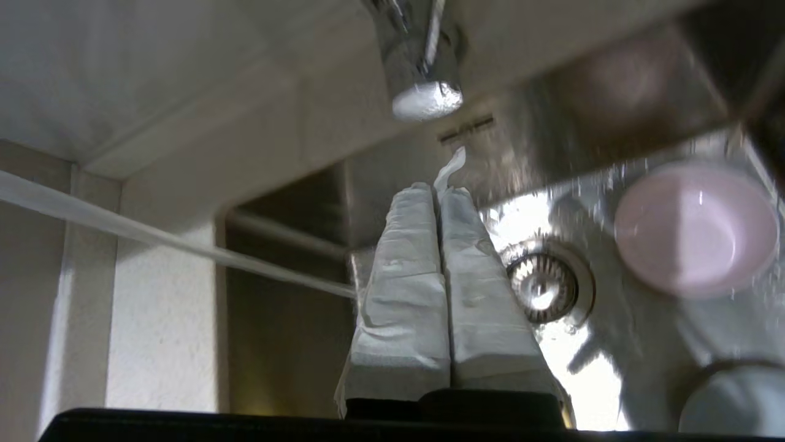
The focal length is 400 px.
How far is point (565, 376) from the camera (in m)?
0.412
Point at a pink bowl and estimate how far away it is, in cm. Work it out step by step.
Position in the image: (695, 228)
Endpoints: (689, 160), (703, 298)
Size in the image = √((703 - 689)² + (298 - 160)²) = 139 px
Actual size ≈ 13.9 cm
Depth = focal length · actual size / size in the image = 400 · 13.9 / 139 = 40.0 cm
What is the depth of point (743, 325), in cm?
35.2
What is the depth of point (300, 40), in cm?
34.5
